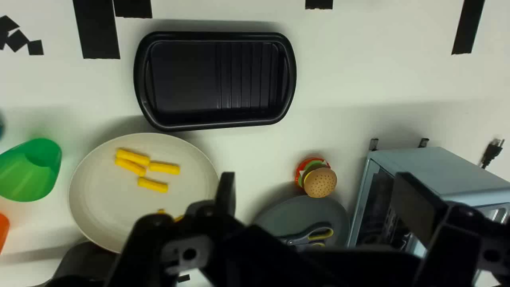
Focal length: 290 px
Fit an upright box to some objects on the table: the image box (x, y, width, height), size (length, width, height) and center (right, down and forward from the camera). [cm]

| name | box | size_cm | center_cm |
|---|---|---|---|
| black baking tray | [134, 32, 162, 100] | [25.0, 14.6, 2.7] | [-5.6, -9.9, 47.0] |

